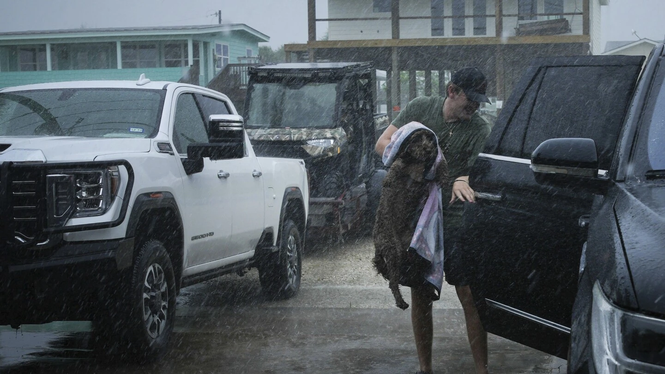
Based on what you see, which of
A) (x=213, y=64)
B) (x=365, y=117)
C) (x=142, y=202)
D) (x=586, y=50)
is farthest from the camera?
(x=213, y=64)

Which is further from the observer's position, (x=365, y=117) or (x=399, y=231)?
(x=365, y=117)

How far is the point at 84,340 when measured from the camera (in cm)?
621

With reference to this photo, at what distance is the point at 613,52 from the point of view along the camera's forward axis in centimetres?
4253

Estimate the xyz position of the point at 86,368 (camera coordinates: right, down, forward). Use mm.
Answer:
(-1643, 1212, 5273)

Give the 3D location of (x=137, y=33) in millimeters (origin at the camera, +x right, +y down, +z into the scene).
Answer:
(-8384, -6633, 34062)

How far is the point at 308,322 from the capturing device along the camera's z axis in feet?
22.2

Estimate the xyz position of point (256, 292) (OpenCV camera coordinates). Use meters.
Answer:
(-0.79, 1.11, 8.27)

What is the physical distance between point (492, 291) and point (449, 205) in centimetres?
69

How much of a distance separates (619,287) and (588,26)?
76.7 feet

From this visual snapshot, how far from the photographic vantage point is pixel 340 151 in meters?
11.5

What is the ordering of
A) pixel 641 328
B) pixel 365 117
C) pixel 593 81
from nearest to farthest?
pixel 641 328 → pixel 593 81 → pixel 365 117

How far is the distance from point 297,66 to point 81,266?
8.20 metres

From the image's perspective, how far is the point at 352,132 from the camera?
40.3 ft

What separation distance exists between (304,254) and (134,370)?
586cm

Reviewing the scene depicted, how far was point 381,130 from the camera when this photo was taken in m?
14.2

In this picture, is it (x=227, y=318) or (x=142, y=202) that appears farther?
(x=227, y=318)

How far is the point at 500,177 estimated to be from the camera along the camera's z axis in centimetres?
446

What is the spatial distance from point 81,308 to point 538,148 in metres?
3.06

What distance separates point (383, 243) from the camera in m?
4.68

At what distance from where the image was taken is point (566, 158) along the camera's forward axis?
3117 mm

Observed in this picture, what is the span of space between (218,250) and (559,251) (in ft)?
11.0

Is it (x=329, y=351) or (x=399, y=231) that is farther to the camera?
(x=329, y=351)
